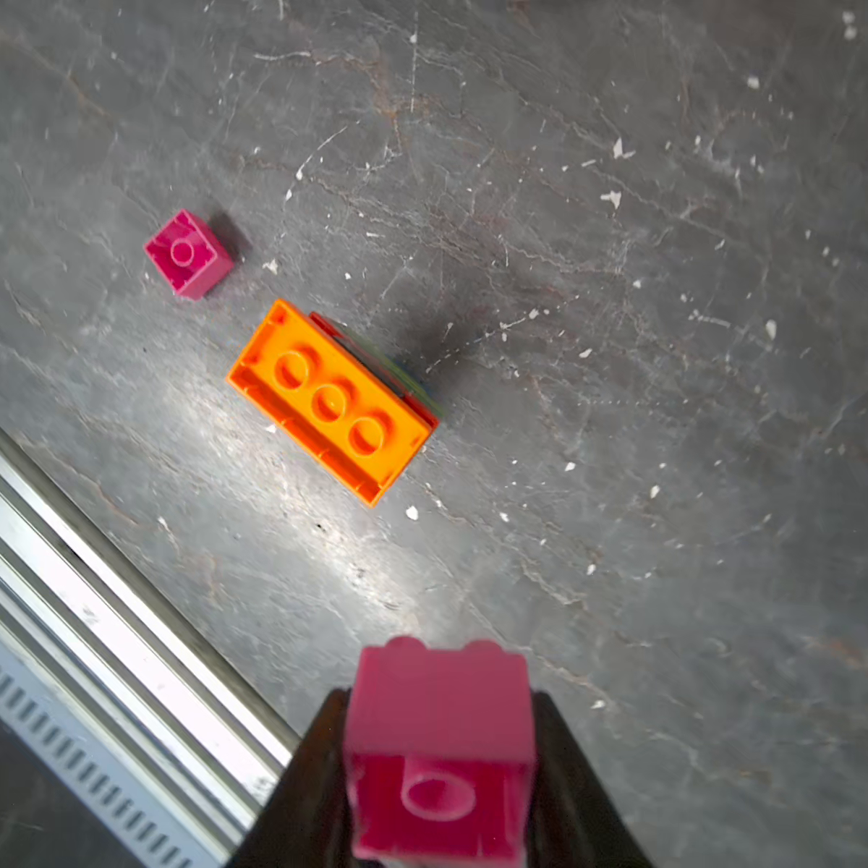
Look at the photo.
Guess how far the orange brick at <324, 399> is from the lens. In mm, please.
163
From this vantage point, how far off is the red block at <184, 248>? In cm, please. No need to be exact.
27
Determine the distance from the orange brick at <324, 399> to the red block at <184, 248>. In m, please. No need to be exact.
0.17
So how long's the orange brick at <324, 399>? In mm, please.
65
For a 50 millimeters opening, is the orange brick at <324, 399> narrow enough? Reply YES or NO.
YES
